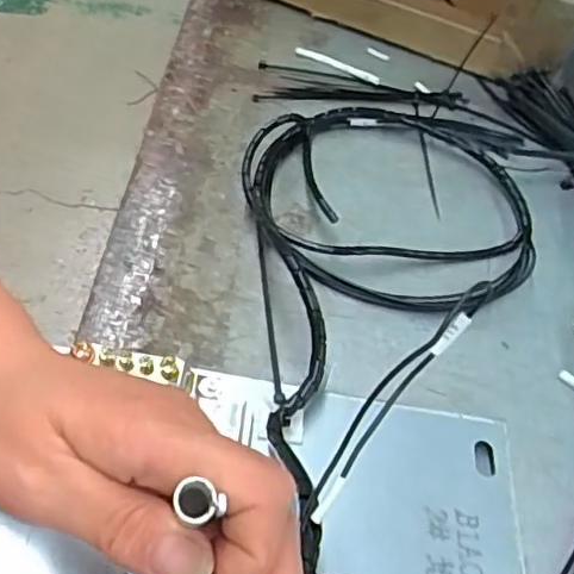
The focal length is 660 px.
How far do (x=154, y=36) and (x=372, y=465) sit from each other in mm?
1425

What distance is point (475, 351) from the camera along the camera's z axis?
1.380 feet

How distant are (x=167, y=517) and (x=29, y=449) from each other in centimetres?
4.7

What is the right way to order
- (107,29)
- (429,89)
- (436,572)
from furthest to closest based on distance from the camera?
(107,29), (429,89), (436,572)

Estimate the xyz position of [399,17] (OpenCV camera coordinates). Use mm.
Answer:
(98, -237, 578)

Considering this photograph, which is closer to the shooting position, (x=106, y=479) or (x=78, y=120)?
(x=106, y=479)

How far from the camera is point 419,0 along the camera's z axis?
0.559m

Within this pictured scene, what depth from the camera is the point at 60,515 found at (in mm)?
203

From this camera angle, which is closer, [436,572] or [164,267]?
[436,572]

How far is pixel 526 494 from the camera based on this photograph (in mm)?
379

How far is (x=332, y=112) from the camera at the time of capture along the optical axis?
522 mm

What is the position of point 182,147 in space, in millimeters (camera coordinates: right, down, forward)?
(-79, -106, 492)

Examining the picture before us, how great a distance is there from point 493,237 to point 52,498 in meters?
0.359

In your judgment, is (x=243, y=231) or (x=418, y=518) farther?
(x=243, y=231)

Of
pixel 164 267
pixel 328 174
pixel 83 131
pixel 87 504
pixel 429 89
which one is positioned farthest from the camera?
pixel 83 131

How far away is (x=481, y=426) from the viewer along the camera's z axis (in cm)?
38.1

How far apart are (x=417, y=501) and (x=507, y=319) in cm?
14.1

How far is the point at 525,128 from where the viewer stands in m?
0.538

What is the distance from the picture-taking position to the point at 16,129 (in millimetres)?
1348

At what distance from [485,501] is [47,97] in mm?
1339

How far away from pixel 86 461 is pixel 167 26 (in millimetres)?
1556

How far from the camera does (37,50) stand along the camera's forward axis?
1.486m

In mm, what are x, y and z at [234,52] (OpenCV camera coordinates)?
(-46, -204, 563)
